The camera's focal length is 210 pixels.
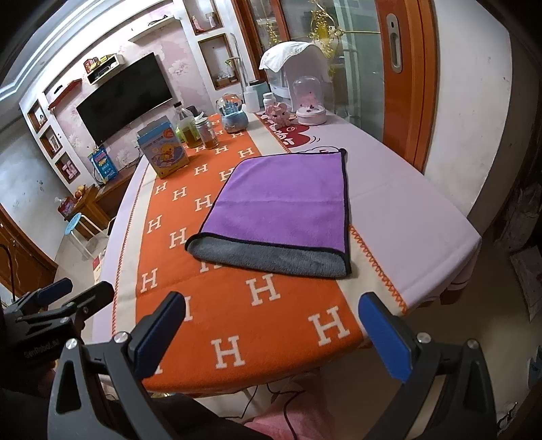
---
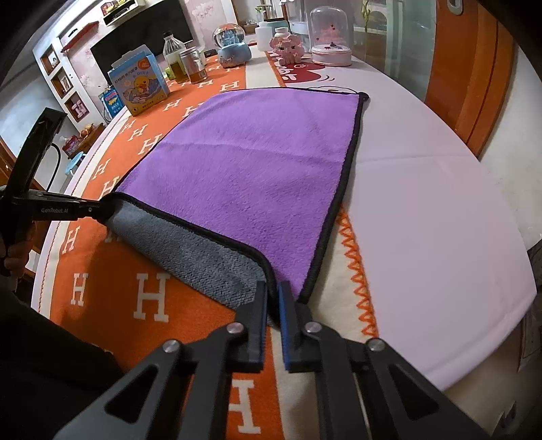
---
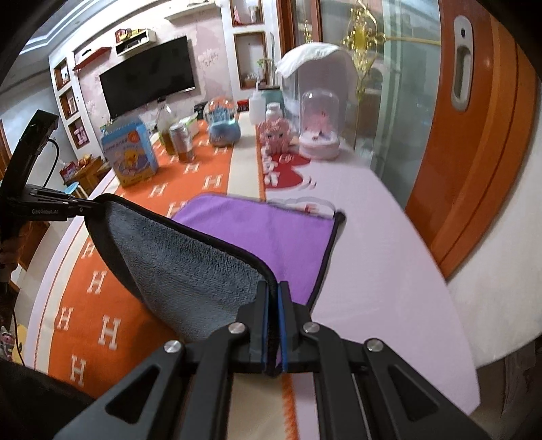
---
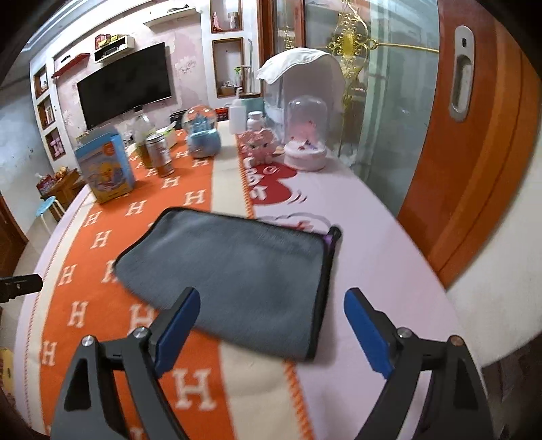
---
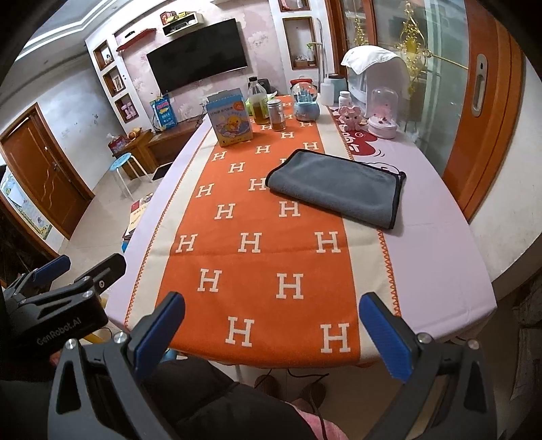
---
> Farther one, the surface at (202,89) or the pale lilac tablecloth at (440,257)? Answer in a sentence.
Of the pair the surface at (202,89) and the pale lilac tablecloth at (440,257), the one farther out is the surface at (202,89).
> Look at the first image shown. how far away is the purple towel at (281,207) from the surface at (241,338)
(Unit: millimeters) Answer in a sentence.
Between the surface at (241,338) and the purple towel at (281,207), the distance is 254 millimeters.
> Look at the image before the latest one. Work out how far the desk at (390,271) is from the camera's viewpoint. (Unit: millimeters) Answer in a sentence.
The camera is separated from the desk at (390,271) by 269 millimeters.
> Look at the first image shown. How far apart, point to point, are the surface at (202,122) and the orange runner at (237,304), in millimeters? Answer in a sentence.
The 3D distance between the surface at (202,122) and the orange runner at (237,304) comes to 596 millimeters.
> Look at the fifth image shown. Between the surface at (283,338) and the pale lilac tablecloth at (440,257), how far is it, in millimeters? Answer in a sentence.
Going straight from the pale lilac tablecloth at (440,257) to the surface at (283,338) covers 333 millimeters.
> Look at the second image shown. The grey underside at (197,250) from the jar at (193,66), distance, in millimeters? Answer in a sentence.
From the grey underside at (197,250) to the jar at (193,66) it is 546 millimeters.
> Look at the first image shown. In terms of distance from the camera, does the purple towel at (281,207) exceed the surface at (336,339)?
Yes.
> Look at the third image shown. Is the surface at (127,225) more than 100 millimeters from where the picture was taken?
Yes.
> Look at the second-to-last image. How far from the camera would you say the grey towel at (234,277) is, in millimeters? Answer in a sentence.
The z-distance from the camera to the grey towel at (234,277) is 256 millimeters.
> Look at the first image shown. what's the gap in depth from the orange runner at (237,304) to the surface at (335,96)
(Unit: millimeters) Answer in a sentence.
Behind the orange runner at (237,304), at a greater camera distance, sits the surface at (335,96), by 388 millimeters.
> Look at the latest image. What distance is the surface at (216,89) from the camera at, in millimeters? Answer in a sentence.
The distance between the lens and the surface at (216,89) is 1924 millimeters.
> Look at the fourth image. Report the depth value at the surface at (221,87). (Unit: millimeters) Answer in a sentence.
The picture puts the surface at (221,87) at a depth of 1615 millimeters.
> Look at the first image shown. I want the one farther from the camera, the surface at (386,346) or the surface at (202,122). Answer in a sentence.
Of the pair the surface at (386,346) and the surface at (202,122), the one farther out is the surface at (202,122).
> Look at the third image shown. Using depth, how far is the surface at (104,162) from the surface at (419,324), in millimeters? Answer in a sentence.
distance from the surface at (104,162) to the surface at (419,324) is roughly 3042 millimeters
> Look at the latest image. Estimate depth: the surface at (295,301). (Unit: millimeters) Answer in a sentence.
The surface at (295,301) sits 320 millimeters from the camera.
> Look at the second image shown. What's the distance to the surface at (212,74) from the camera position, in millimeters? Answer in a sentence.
The range from the camera to the surface at (212,74) is 458 millimeters.
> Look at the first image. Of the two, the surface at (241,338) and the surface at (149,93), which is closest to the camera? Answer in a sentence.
For the surface at (241,338) versus the surface at (149,93), closer to the camera is the surface at (241,338).
